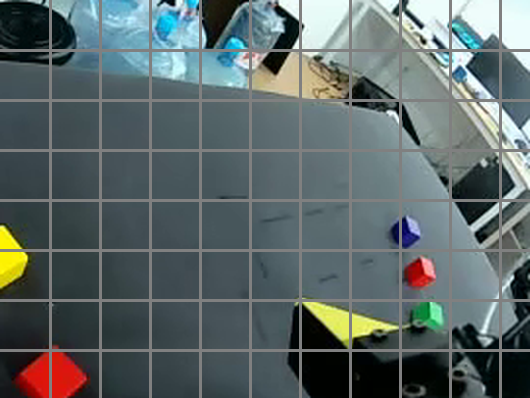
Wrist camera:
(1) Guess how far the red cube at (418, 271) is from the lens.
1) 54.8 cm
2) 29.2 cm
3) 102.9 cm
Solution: 1)
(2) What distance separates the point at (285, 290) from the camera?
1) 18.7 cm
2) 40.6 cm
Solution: 2)
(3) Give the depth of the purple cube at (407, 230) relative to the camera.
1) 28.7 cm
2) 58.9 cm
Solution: 2)
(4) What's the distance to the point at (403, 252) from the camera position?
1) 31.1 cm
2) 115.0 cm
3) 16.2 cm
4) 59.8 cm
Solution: 4)
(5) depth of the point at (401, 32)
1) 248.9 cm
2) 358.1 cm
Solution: 1)
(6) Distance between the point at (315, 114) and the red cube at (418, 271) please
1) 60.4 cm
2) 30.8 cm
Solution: 2)
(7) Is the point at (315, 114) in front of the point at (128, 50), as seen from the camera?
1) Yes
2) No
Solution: 1)
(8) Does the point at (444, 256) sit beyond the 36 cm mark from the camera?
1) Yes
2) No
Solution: 1)
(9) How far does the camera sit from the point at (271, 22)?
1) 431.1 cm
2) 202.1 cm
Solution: 2)
